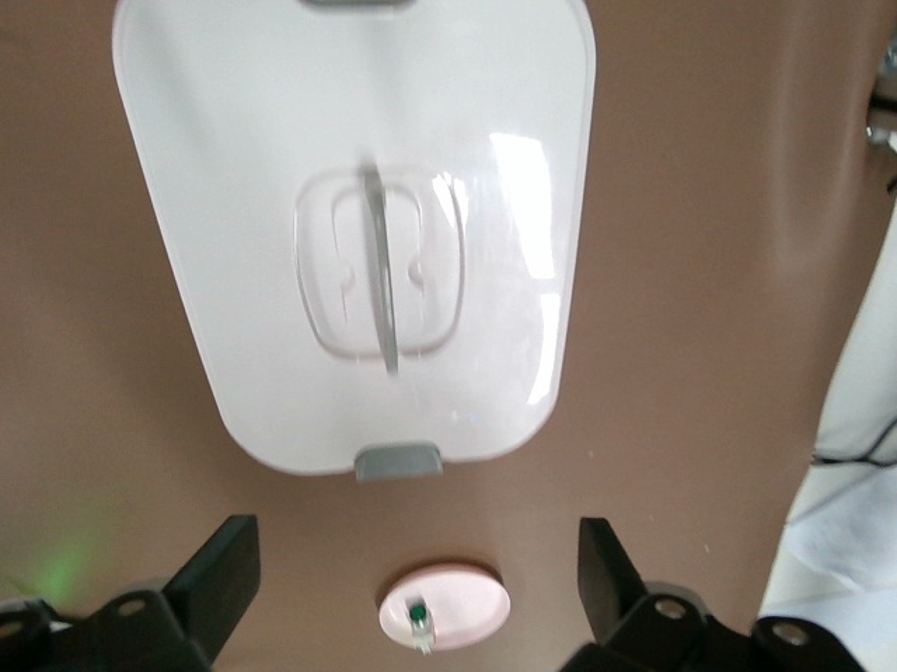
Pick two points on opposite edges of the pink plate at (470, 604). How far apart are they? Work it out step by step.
Physical span ≈ 18.6 cm
Edges: (378, 618), (508, 596)
Span in the image = √((508 − 378)² + (618 − 596)²) = 132 px
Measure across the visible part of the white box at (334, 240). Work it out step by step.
Physical span ≈ 23.6 cm
Edges: (164, 240), (578, 240)
Span in the image = 578 − 164 = 414 px
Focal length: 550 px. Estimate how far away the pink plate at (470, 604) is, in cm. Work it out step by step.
Distance from the camera = focal length × physical span / span in the image = 550 × 18.6 / 132 = 77.5 cm
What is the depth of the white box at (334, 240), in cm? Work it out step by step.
Distance from the camera = focal length × physical span / span in the image = 550 × 23.6 / 414 = 31.4 cm
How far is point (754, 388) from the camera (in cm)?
62.1
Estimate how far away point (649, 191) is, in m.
0.48
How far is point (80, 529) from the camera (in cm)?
61.5
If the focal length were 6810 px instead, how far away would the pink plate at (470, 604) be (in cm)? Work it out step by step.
Distance from the camera = focal length × physical span / span in the image = 6810 × 18.6 / 132 = 959.6 cm
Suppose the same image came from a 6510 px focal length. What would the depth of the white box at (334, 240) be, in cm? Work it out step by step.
Distance from the camera = focal length × physical span / span in the image = 6510 × 23.6 / 414 = 371.1 cm
